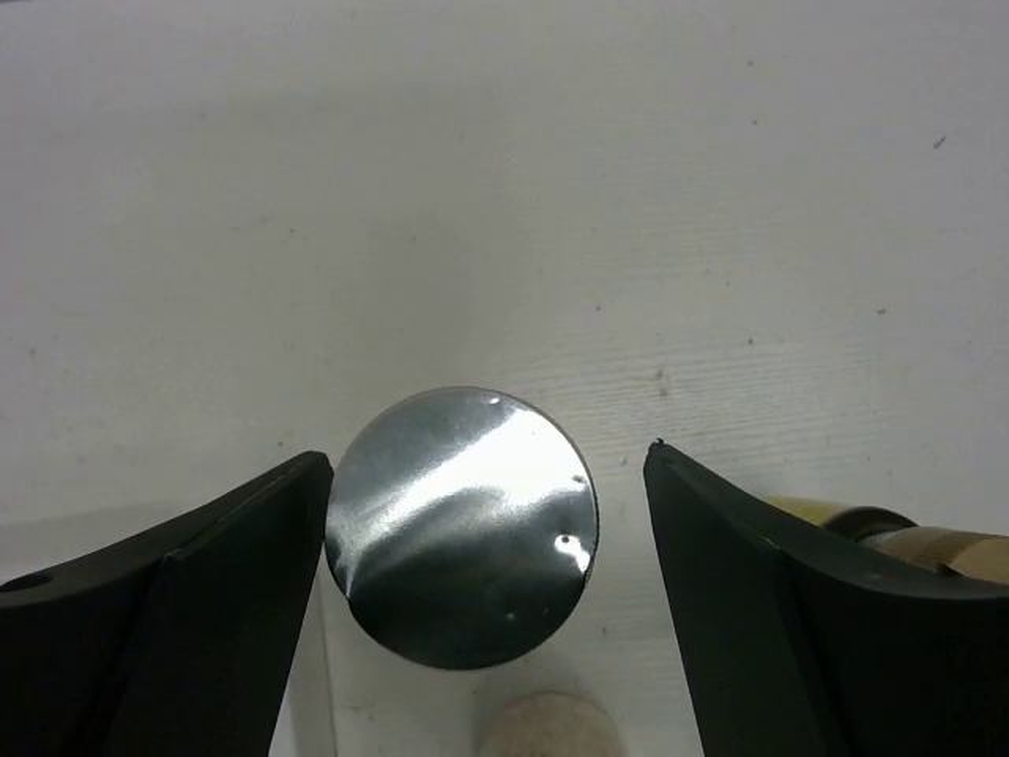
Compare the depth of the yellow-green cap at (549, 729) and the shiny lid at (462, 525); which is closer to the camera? The nearer one is the shiny lid.
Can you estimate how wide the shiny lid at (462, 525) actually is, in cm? Close to 5.5 cm.
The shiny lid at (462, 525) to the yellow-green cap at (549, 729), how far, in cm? Around 16.9 cm.
